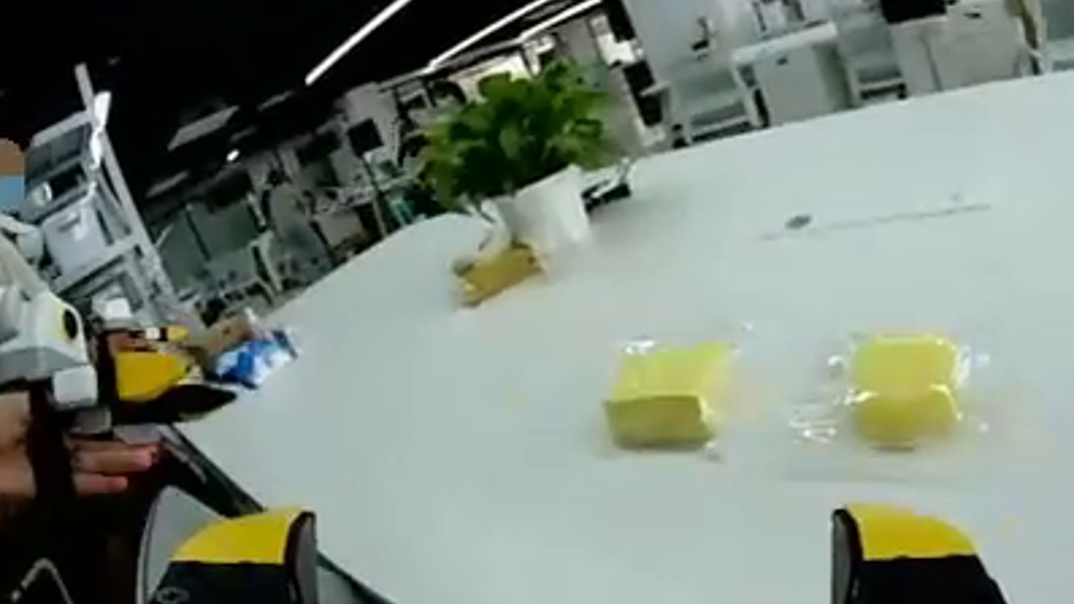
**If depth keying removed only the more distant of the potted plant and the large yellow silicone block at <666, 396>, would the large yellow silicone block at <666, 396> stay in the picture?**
Yes.

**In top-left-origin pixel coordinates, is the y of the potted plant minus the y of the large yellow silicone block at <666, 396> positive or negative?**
Negative.

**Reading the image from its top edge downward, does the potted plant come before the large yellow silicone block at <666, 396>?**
Yes.

